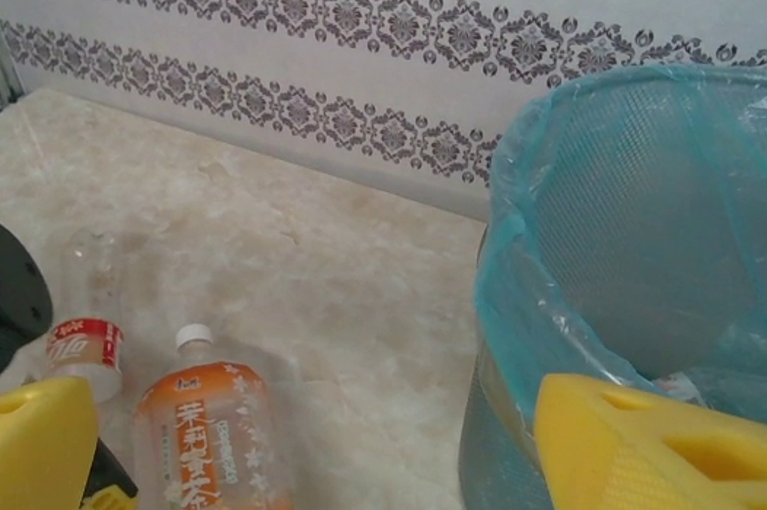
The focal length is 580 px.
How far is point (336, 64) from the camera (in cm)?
62.3
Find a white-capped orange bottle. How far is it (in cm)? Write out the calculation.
Location: (203, 437)
Endpoints: (134, 433), (278, 425)
Apparent size = sqrt((278 - 134)^2 + (433 - 425)^2) = 144 px
Physical size ≈ 9.9 cm
Distance from the camera = focal length * physical size / apparent size = 580 * 9.9 / 144 = 39.9 cm
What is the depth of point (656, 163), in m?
0.354
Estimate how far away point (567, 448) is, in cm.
8.3
